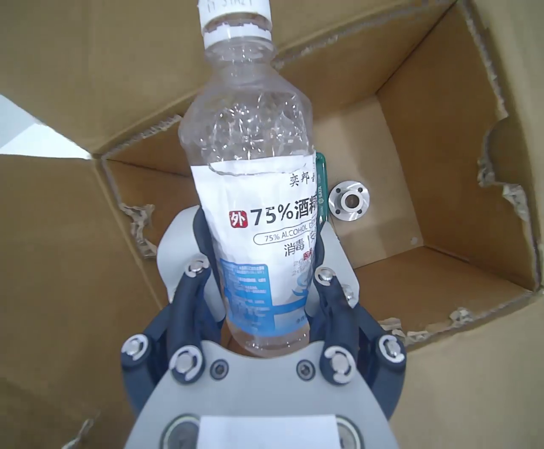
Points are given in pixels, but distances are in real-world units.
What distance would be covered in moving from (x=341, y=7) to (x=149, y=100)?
12.8cm

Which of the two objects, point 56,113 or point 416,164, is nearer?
point 56,113

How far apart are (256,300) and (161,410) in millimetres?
63

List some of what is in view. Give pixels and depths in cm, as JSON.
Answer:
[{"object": "silver metal flange", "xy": [351, 200], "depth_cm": 28.1}]

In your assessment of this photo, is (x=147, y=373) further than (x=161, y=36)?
No

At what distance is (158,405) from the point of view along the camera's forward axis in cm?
5.3

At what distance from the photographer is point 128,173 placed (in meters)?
0.19

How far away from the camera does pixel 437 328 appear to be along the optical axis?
0.16m

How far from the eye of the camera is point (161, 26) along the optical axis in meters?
0.10

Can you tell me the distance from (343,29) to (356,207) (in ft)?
0.66

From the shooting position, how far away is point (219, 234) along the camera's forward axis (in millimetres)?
101

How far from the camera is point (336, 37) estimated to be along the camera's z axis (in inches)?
4.76

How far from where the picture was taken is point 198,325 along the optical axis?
77 millimetres

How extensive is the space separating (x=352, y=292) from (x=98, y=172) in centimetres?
21.3

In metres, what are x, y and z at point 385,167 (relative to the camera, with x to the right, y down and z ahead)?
(0.168, -0.082, 0.279)

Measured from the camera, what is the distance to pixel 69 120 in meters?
0.13

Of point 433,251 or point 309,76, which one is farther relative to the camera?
point 433,251

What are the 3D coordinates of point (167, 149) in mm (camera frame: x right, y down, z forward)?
(-89, -70, 183)
